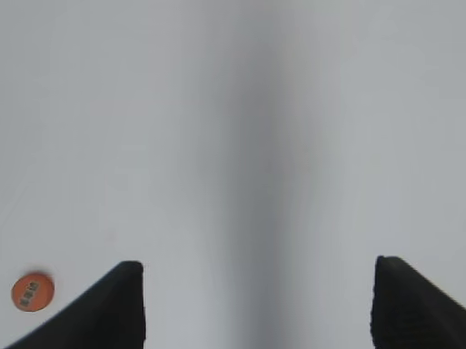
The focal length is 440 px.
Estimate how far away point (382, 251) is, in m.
0.39
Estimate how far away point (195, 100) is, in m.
0.37
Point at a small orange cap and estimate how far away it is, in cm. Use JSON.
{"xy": [33, 290], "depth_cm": 35.1}
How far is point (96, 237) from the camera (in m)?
0.36
